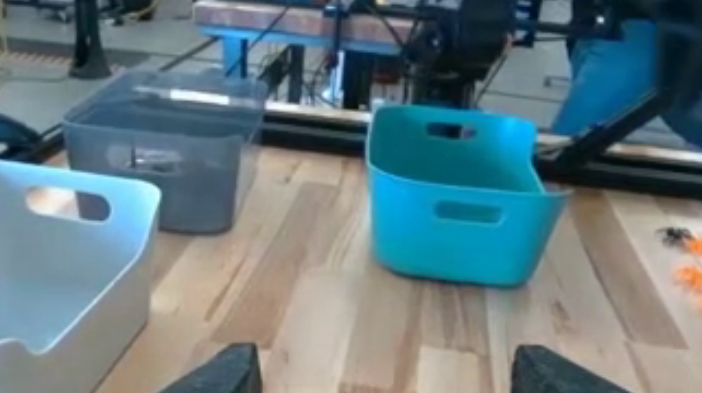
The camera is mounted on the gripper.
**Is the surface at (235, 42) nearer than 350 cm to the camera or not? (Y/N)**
Y

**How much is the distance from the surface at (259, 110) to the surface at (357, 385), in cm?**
33.9

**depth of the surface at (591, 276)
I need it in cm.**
55.1

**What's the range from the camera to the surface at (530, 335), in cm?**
46.1

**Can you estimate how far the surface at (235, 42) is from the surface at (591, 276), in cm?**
141.3

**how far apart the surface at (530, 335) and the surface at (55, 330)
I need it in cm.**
29.9

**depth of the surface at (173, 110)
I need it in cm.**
65.6

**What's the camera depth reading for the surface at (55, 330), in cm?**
41.4

